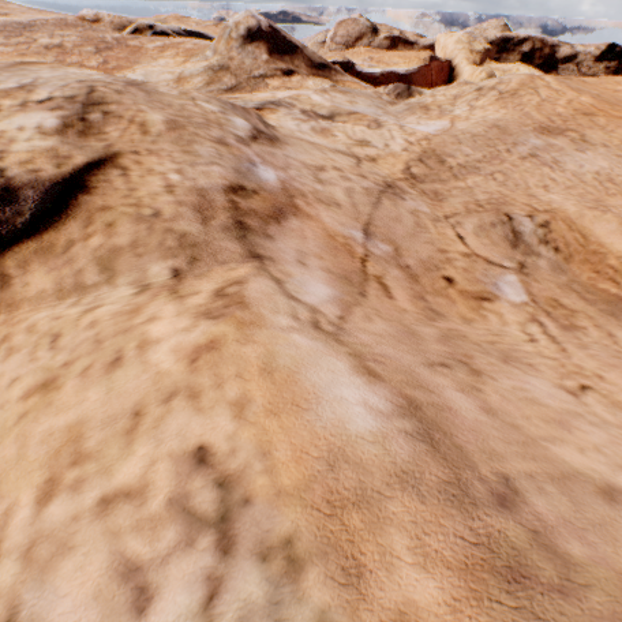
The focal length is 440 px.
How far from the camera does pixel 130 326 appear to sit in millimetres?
3093

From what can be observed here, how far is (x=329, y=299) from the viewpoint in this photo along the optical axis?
3775 mm

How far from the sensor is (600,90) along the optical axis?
10.6 meters

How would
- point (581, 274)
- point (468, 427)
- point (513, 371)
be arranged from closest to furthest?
point (468, 427)
point (513, 371)
point (581, 274)

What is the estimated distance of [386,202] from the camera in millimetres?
6385

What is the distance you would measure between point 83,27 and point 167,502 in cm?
2806

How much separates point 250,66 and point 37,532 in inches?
802

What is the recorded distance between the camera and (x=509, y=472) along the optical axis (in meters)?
2.07

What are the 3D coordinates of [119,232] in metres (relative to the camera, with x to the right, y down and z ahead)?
(-1.74, -0.74, 4.13)

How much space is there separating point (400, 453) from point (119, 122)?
535 centimetres

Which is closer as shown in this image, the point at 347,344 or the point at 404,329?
the point at 347,344

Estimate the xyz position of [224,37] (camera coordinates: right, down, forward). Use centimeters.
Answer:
(-400, -1276, 1956)

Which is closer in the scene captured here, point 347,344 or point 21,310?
point 347,344

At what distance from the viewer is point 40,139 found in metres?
5.04

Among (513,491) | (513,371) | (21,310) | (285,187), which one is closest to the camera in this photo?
(513,491)

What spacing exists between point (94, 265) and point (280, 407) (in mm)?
2599

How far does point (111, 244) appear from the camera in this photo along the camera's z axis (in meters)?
4.09

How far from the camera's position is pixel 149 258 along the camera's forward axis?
4038mm

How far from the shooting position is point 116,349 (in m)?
2.97

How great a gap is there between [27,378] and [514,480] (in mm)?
3006

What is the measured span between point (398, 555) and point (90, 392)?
1.97 metres

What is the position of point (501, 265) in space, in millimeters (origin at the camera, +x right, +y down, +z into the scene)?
(2670, -648, 5850)

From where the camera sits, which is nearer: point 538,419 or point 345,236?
point 538,419
